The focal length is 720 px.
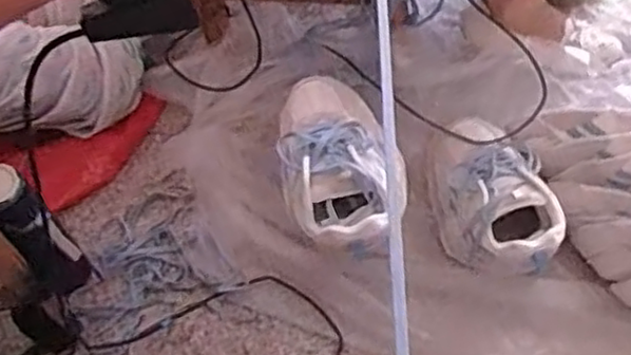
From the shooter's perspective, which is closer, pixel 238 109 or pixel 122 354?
pixel 122 354

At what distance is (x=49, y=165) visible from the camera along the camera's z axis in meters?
1.01

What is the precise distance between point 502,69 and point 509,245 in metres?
0.33

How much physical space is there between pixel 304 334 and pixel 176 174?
0.975 ft

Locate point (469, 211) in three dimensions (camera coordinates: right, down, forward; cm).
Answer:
(19.9, 4.5, 92.7)

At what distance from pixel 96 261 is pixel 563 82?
0.73m

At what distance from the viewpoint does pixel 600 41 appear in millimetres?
1125

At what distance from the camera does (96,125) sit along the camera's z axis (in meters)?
1.02

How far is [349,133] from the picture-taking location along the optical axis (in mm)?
850

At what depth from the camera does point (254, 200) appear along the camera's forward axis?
101.0 centimetres

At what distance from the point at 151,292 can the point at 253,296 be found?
0.14 m

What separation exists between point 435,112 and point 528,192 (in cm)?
26.5

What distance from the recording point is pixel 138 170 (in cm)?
105.2

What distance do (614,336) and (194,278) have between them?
55.6 centimetres

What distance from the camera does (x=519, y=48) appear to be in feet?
3.57

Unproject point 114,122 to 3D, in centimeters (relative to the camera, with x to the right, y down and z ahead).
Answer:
(-29.0, -7.9, 105.8)

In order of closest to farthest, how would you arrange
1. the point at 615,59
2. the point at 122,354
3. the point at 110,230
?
the point at 122,354
the point at 110,230
the point at 615,59

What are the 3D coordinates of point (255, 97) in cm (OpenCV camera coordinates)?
(-9.0, -12.0, 110.6)

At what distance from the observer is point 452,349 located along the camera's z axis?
0.92m

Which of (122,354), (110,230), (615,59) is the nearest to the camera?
(122,354)

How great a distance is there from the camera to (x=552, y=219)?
0.89m

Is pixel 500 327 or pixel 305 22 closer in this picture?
pixel 500 327

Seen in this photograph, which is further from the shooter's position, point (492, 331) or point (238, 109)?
point (238, 109)
